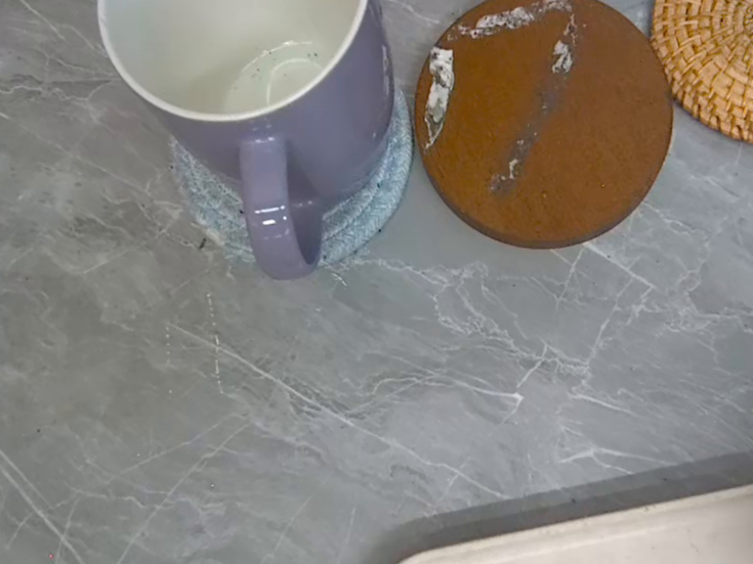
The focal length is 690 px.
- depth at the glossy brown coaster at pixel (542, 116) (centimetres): 29.0
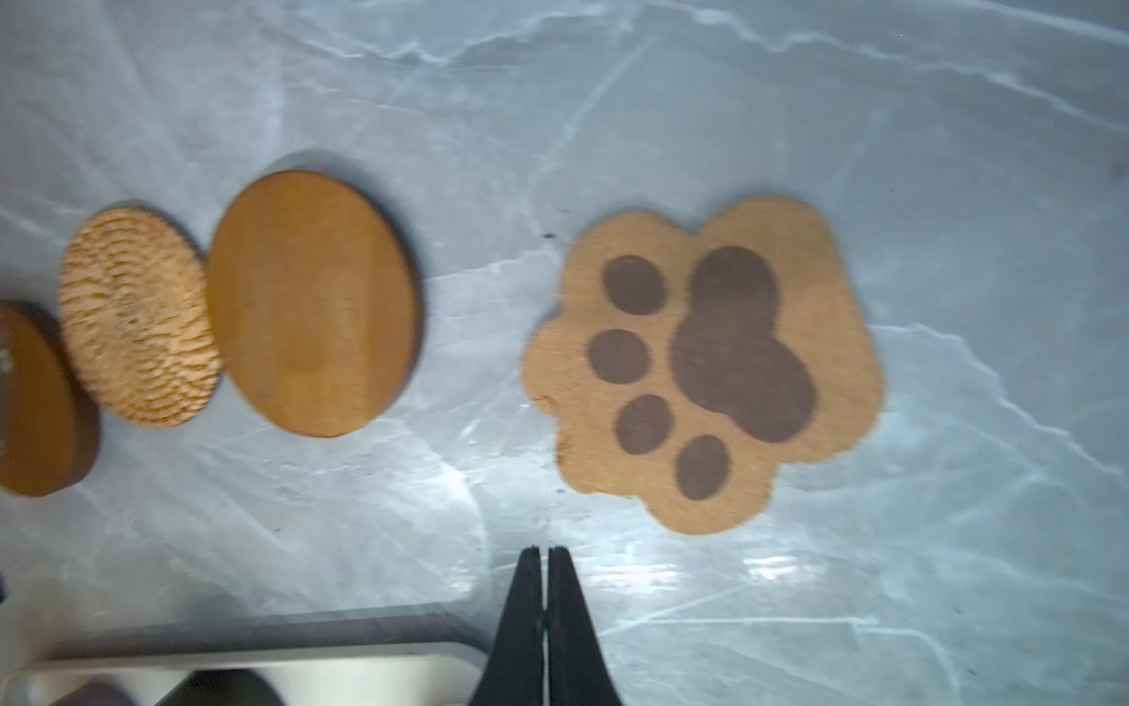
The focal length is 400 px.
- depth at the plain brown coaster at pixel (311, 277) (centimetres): 17.3
